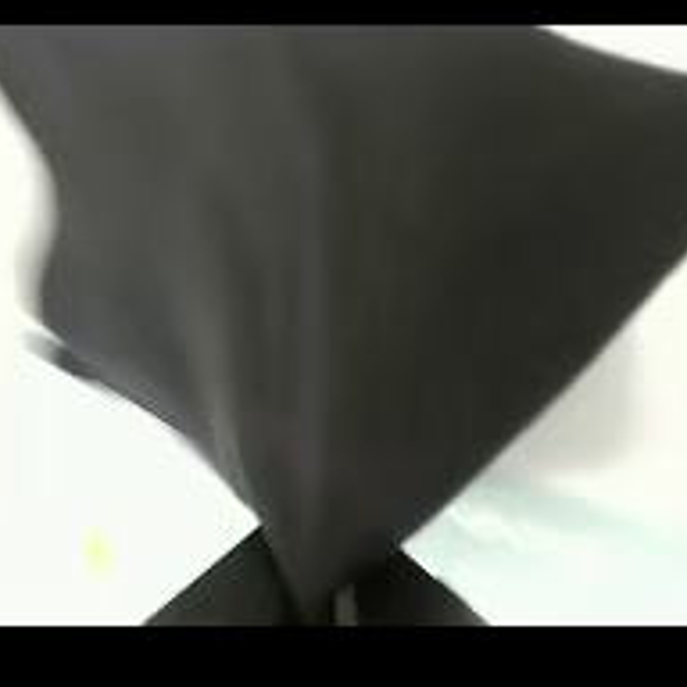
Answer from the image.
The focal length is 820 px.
In camera coordinates, pixel (202, 595) has a depth of 14.0 centimetres.
The camera is separated from pixel (130, 524) by 48.6 centimetres.
The distance from pixel (574, 549) to pixel (531, 456) is 3.0 centimetres.
The camera is separated from pixel (649, 484) by 22.4 centimetres.
Going straight from pixel (577, 477) to pixel (649, 484) covers 2.3 centimetres.
The image puts pixel (574, 531) at a depth of 24.6 centimetres.
In camera coordinates, pixel (577, 477) has a depth of 24.2 centimetres.
